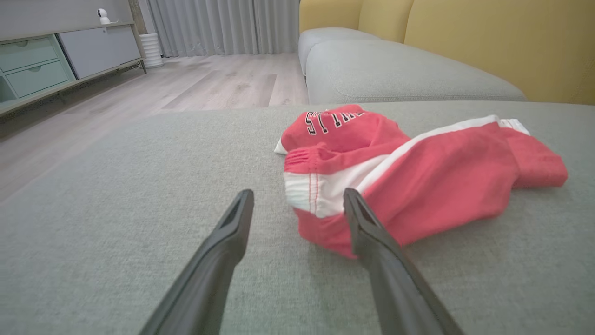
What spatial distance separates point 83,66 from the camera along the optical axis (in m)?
1.666

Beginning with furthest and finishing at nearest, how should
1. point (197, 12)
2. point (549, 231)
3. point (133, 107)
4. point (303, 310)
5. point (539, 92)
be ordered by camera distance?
1. point (197, 12)
2. point (133, 107)
3. point (539, 92)
4. point (549, 231)
5. point (303, 310)

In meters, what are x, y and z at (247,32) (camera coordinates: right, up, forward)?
(-0.706, 2.075, 3.210)

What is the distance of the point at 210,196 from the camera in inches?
8.09

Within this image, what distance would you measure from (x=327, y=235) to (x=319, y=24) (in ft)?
9.398

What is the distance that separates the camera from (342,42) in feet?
3.991

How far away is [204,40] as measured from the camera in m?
3.249

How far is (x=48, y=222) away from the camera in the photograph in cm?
19.5

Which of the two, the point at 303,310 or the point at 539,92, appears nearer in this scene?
the point at 303,310

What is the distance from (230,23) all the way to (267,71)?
150.5 cm

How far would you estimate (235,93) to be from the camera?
174.5 cm

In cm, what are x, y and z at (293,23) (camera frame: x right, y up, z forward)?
(-5.4, 216.8, 315.2)

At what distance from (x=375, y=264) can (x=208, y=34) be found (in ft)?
13.071

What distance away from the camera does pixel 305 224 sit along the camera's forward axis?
13.1 cm

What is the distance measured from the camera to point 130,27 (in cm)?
218.9

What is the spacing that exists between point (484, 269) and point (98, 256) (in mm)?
272

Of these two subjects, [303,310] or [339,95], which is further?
[339,95]

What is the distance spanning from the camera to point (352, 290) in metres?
0.140

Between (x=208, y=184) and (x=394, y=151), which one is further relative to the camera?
(x=208, y=184)

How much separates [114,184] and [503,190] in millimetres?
344

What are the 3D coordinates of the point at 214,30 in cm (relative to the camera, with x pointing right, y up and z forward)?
(-117.4, 209.5, 318.7)

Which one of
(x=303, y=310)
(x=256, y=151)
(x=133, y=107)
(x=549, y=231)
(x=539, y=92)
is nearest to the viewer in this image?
(x=303, y=310)

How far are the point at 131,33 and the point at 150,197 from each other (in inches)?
114.48
